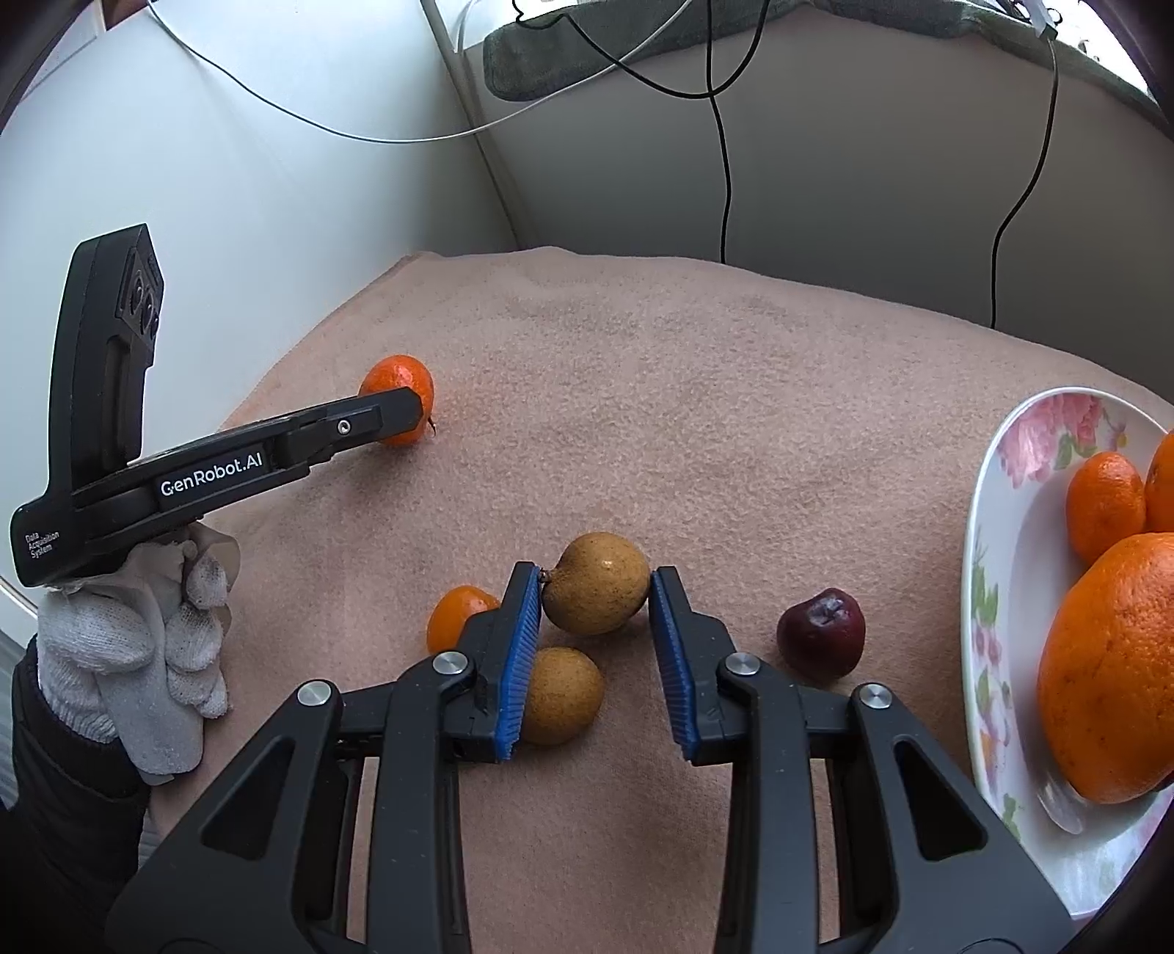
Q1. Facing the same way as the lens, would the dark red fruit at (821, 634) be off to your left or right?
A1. right

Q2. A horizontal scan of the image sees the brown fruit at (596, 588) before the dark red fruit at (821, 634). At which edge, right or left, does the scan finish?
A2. right

